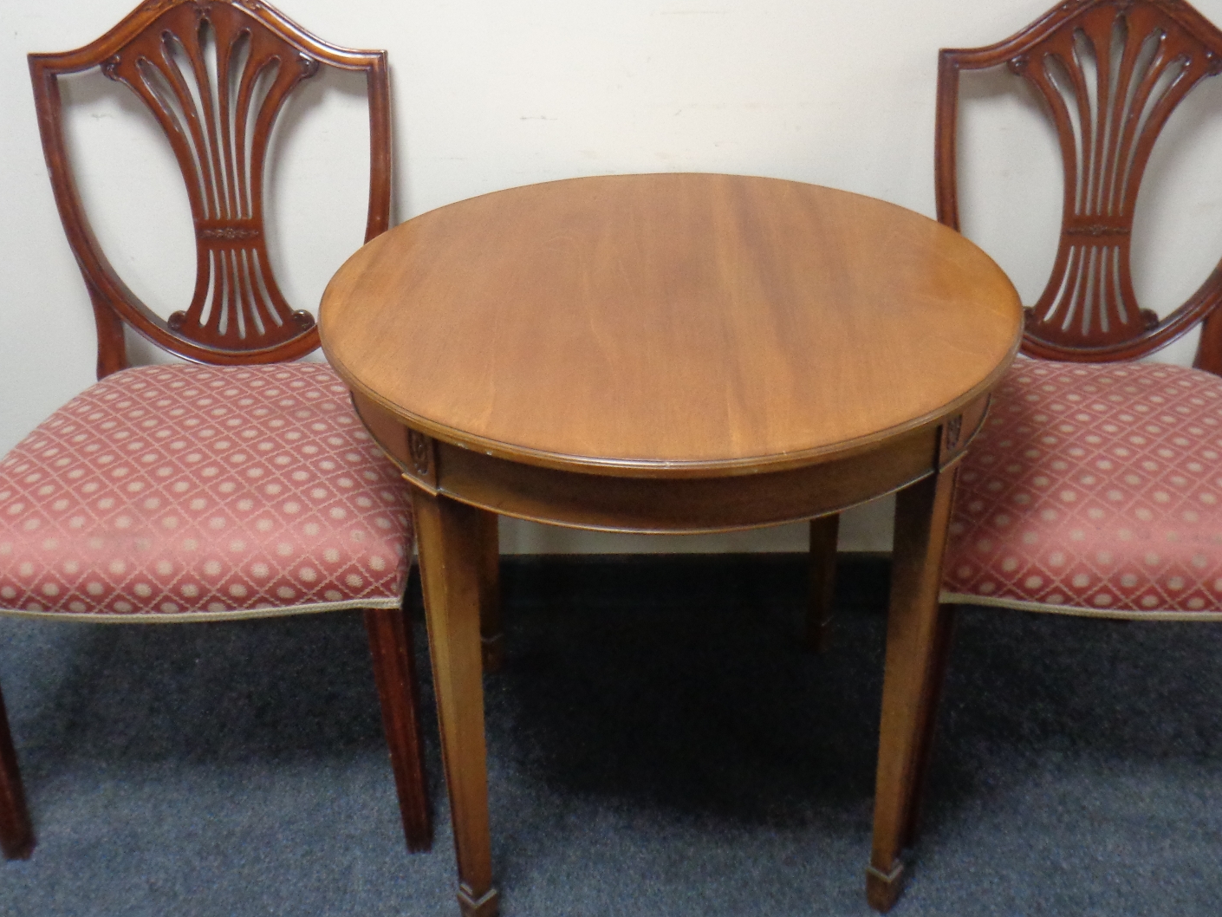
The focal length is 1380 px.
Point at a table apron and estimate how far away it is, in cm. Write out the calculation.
Position in the image: (672, 491)
Edge pixels: (412, 481), (964, 450)
Span in the image = sqrt((964 - 412)^2 + (481 - 450)^2) = 553 px
Physical span ≈ 49.1 cm
Depth = focal length * physical span / span in the image = 1380 * 49.1 / 553 = 122.5 cm
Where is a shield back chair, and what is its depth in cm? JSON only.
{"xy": [191, 429], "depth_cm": 163.3}
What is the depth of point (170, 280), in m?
1.91
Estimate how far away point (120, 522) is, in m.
1.51
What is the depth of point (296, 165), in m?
1.84
